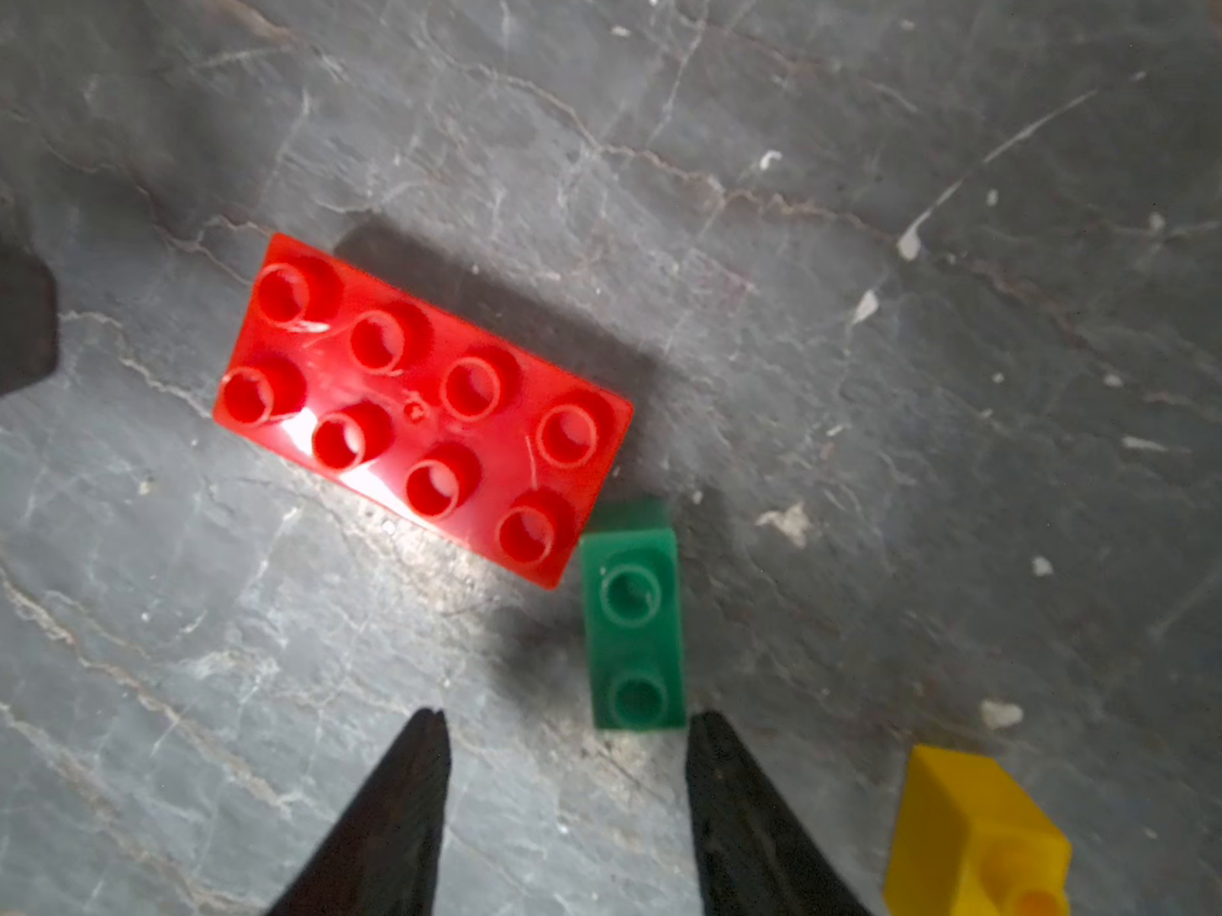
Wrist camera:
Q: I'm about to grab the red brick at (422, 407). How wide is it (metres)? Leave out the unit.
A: 0.032
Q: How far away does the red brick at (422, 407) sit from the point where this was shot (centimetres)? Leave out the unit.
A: 9.2
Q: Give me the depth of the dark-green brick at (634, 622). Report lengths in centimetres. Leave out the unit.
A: 8.8
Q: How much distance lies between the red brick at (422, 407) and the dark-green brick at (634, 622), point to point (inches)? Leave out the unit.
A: 1.8
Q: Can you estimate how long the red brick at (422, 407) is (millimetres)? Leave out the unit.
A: 64
